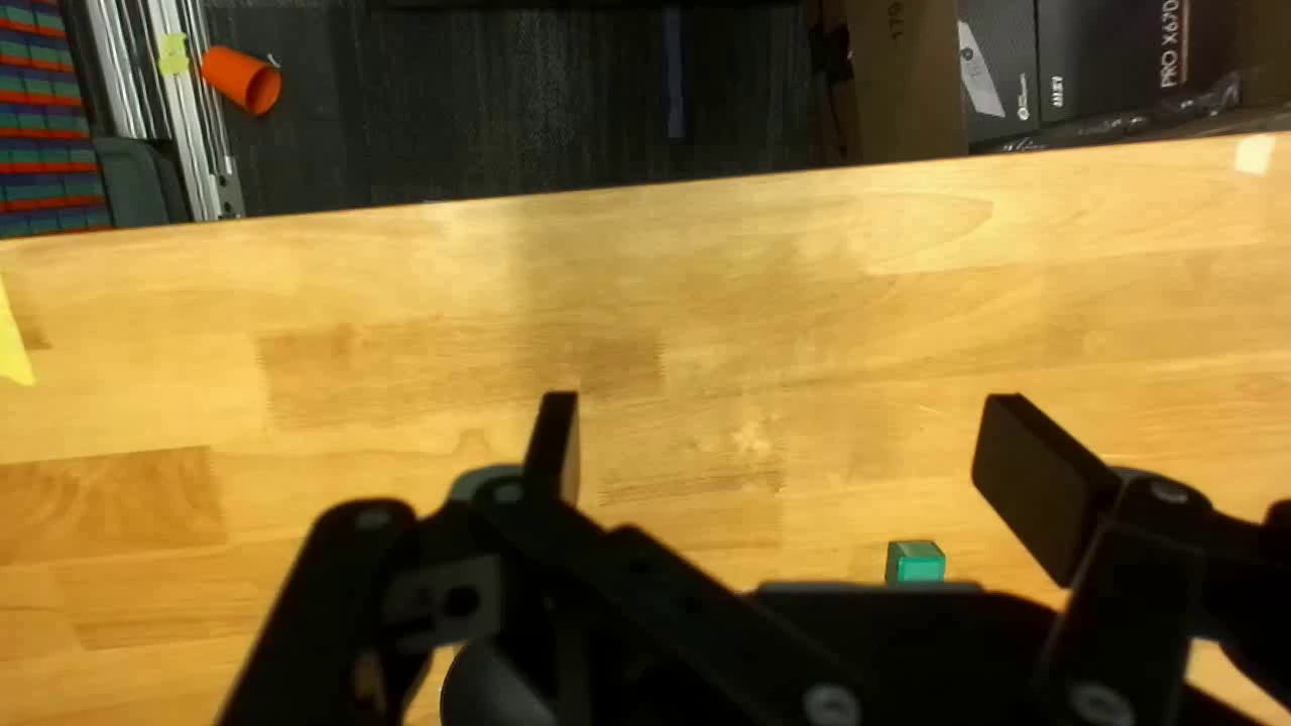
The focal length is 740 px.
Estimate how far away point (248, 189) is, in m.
1.46
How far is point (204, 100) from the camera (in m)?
1.41
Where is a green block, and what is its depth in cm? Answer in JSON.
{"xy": [915, 562], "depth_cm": 53.3}
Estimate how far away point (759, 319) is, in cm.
49.8
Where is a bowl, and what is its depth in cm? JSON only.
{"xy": [493, 695], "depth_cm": 53.7}
